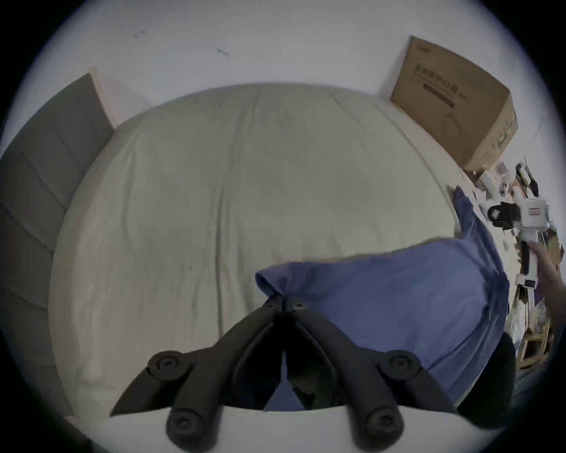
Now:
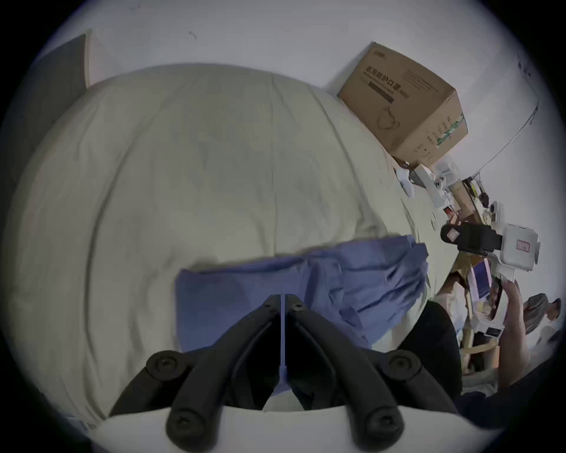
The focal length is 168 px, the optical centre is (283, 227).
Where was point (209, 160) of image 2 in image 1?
hidden
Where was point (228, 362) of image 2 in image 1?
on the gripper
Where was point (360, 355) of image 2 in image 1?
on the gripper
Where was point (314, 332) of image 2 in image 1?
on the gripper
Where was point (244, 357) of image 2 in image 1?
on the gripper
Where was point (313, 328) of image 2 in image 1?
on the gripper
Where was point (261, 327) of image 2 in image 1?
on the gripper
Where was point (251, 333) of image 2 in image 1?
on the gripper
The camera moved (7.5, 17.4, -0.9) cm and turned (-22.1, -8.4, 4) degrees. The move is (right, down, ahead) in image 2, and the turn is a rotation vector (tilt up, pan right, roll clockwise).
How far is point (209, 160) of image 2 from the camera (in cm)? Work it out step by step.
In image 1: hidden, so can't triangulate
Depth by eye ≈ 22.9 cm
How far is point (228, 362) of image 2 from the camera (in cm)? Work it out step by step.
In image 1: it moves with the camera, so can't triangulate
Depth by eye ≈ 4.6 cm
